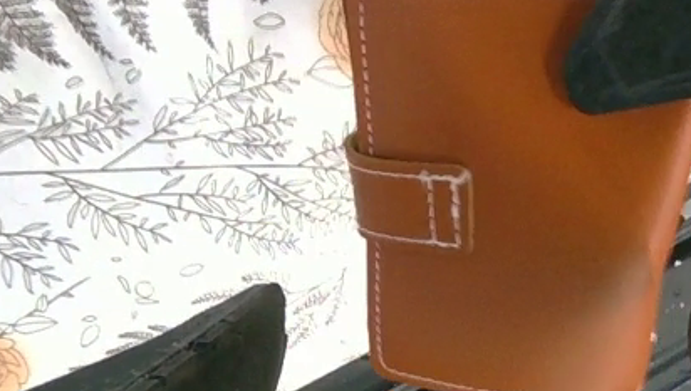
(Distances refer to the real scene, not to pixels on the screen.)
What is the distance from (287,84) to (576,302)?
13.9 centimetres

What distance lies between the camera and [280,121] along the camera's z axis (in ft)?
0.852

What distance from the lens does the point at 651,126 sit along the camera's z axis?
0.137 m

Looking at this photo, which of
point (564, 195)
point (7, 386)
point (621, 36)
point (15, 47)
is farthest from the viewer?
point (7, 386)

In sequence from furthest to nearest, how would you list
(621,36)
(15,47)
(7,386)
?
(7,386), (15,47), (621,36)

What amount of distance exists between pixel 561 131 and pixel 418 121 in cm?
3.0

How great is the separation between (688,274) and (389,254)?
0.682 ft

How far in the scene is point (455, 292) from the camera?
0.530ft

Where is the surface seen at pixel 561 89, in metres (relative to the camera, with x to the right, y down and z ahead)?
(0.043, -0.021, 0.139)

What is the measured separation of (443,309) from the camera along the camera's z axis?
16.4 centimetres

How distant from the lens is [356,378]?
291 millimetres

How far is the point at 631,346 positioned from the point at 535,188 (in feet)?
0.143

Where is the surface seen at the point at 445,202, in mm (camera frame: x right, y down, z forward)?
(22, 1, 154)

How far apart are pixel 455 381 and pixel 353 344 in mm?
121

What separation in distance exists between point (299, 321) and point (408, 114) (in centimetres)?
14.7

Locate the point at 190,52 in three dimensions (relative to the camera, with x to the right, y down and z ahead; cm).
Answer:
(-4.8, -4.6, 24.9)

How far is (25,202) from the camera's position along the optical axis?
25.2 cm

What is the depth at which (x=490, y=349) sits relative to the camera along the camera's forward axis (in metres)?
0.163

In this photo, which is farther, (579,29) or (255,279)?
(255,279)

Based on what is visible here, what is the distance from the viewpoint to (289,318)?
10.97 inches

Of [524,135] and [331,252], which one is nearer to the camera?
[524,135]

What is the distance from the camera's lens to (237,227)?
267 mm

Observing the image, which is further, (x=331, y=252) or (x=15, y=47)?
(x=331, y=252)
